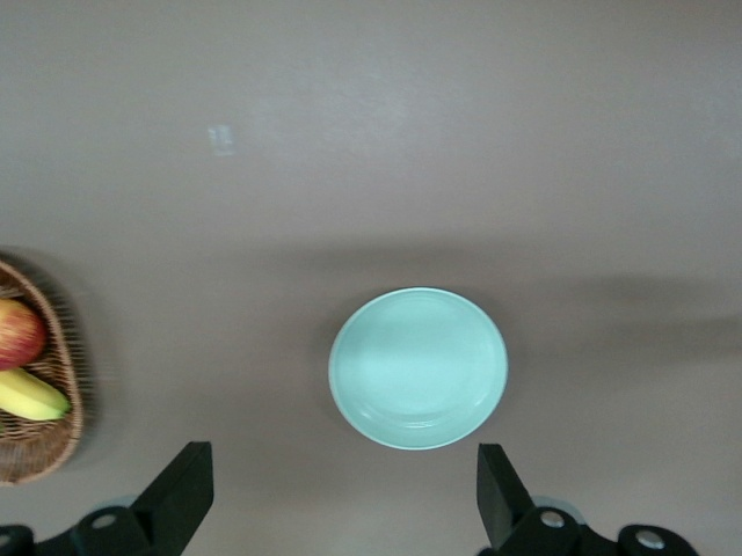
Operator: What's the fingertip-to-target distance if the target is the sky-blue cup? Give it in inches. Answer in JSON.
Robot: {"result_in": null}
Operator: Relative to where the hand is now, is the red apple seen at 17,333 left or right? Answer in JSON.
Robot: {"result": "left"}
